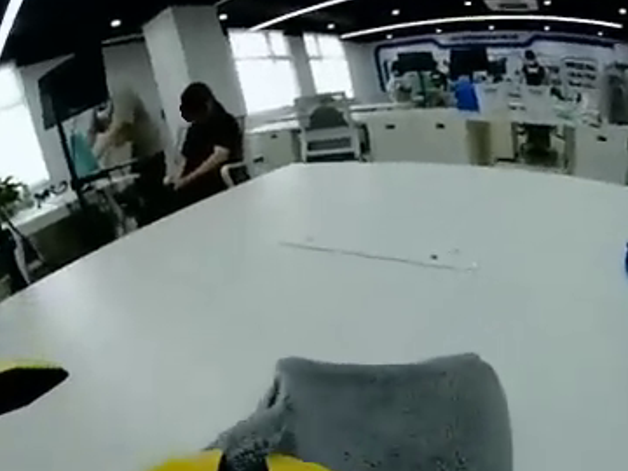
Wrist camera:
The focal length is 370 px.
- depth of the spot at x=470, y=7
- 5.01 m
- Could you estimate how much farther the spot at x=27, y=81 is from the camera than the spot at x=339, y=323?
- 2.70 m
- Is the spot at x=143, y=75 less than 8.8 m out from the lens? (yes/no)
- Yes
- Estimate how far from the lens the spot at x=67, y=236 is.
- 1.81 m
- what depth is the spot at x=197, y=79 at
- 3.51 m
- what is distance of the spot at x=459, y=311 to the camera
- 0.34 m
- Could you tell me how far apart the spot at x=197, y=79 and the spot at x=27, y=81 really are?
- 2.09 m
